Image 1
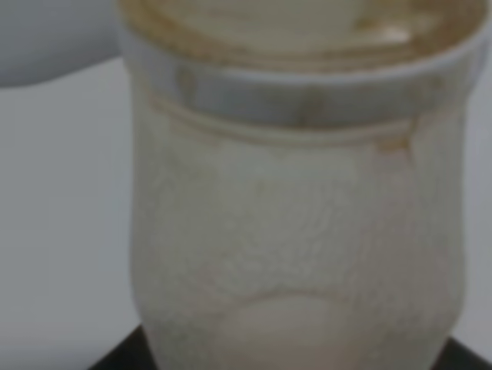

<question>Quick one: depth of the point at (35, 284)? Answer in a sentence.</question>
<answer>The depth is 195 mm.</answer>
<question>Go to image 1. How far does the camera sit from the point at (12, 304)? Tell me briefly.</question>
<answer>Around 189 mm.</answer>
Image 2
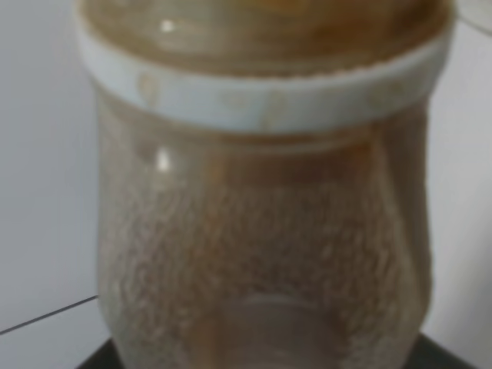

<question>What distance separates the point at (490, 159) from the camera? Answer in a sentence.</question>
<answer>It's about 194 mm away.</answer>
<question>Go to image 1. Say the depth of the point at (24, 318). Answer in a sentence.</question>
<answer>Its depth is about 184 mm.</answer>
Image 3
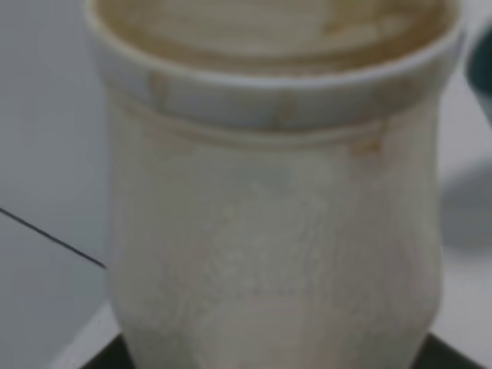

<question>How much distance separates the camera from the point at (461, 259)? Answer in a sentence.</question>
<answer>It's about 291 mm away.</answer>
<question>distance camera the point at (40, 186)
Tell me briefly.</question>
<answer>About 522 mm from the camera.</answer>
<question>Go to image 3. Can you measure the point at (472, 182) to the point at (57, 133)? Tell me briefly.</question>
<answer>Estimated: 402 mm.</answer>
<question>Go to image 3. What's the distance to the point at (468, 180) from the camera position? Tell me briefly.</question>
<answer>About 320 mm.</answer>
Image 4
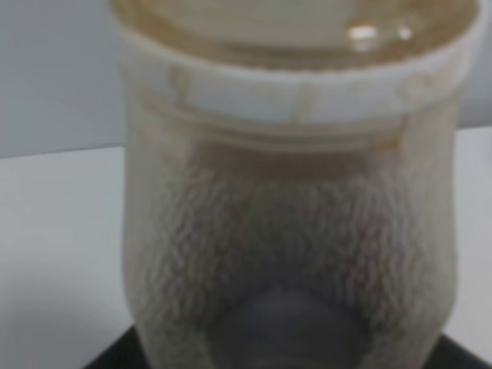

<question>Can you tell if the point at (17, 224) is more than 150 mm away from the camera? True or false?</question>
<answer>True</answer>
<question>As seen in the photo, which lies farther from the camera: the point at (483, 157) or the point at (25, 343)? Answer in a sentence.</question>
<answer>The point at (483, 157) is deeper.</answer>
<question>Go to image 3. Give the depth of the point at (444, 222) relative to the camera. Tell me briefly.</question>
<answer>Estimated at 314 mm.</answer>
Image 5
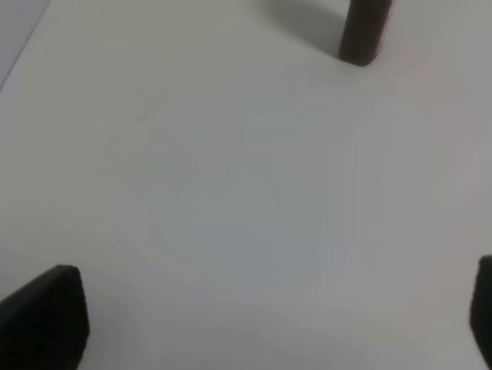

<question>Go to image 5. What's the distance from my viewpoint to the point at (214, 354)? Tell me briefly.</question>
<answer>Around 309 mm.</answer>
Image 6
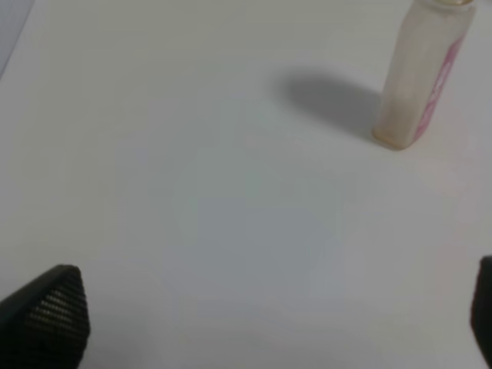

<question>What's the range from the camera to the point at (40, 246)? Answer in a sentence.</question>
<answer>Its depth is about 385 mm.</answer>
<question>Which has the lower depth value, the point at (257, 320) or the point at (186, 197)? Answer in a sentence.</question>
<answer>Pretty sure it's the point at (257, 320).</answer>
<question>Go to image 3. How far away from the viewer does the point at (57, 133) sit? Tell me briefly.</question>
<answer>Depth: 504 mm.</answer>
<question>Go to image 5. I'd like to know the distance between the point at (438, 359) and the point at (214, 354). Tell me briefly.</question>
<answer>Approximately 148 mm.</answer>
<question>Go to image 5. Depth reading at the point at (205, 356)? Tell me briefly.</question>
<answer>Depth: 308 mm.</answer>
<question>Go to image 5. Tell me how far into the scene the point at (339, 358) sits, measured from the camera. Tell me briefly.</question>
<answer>About 310 mm.</answer>
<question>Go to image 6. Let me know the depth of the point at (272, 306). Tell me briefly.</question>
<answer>Somewhere near 347 mm.</answer>
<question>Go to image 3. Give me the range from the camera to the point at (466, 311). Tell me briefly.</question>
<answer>270 mm or so.</answer>
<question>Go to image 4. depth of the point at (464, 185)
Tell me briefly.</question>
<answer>385 mm.</answer>
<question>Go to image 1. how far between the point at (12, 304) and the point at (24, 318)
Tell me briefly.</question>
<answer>approx 9 mm</answer>
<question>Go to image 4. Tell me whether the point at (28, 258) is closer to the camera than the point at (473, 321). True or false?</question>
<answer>False</answer>
